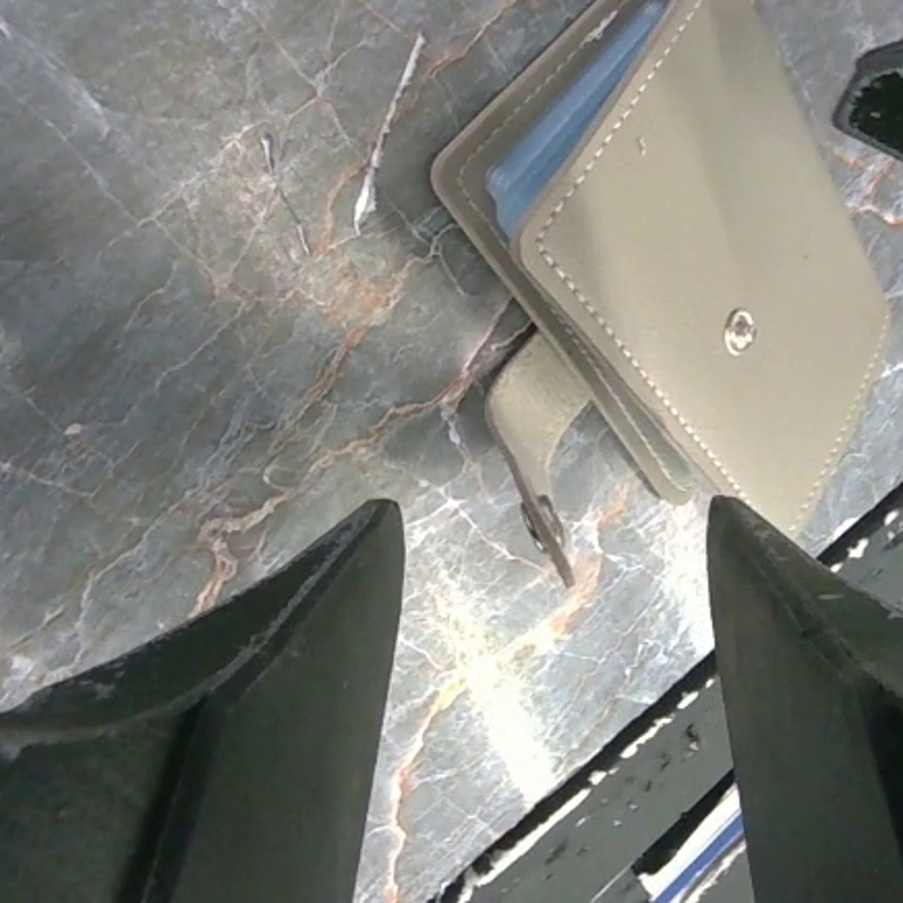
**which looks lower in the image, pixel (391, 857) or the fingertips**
Pixel (391, 857)

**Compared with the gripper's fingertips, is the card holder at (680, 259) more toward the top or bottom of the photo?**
Top

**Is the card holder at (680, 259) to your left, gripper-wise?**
No

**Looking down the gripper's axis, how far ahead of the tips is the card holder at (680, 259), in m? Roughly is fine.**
0.04 meters

